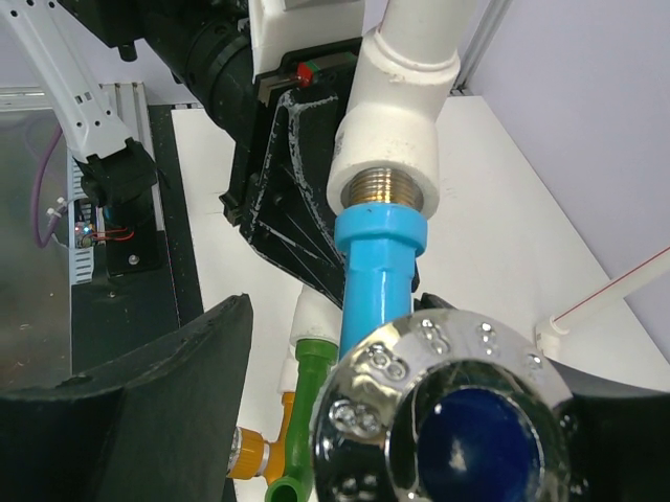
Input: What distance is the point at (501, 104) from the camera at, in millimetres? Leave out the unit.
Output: 904
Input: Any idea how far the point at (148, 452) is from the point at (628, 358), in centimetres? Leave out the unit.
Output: 76.3
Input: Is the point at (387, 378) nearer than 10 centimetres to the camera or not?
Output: yes
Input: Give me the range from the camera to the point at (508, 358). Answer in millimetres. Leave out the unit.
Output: 80
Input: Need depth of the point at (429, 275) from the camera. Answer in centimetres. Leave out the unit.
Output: 65.7
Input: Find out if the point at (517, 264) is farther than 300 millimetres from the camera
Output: yes
